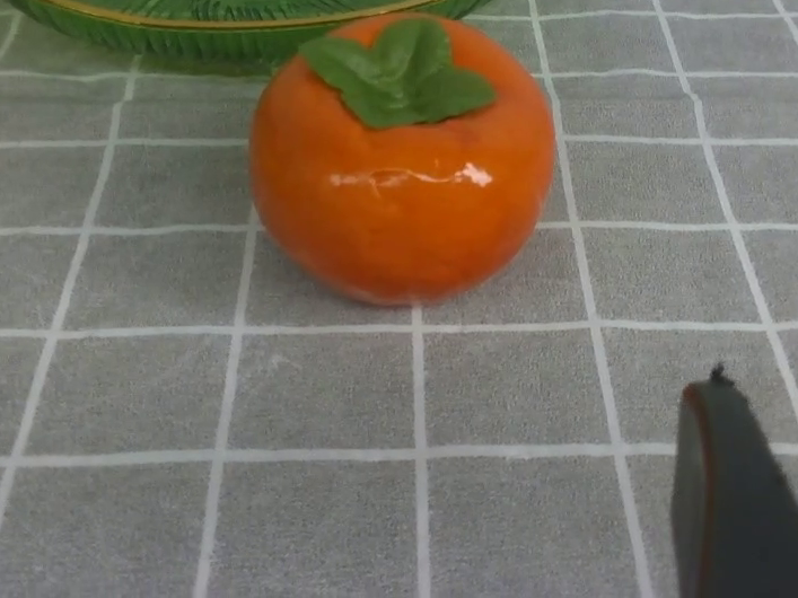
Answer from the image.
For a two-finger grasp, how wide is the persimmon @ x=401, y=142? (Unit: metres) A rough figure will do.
Somewhere near 0.08m.
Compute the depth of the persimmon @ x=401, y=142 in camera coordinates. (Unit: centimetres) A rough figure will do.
It's 24cm away.
